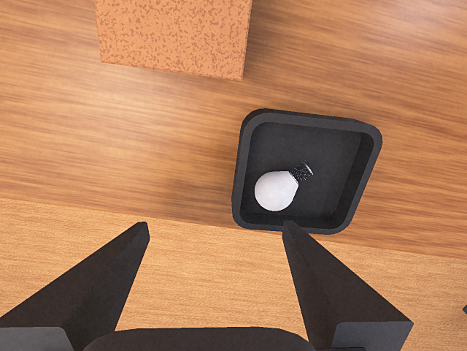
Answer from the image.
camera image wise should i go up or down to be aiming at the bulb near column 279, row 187 Up
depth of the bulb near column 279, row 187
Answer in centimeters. 14 centimetres
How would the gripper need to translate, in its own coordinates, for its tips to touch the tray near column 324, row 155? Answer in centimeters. Right by 8 centimetres, up by 5 centimetres, forward by 2 centimetres
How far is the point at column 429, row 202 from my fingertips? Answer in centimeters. 18 centimetres
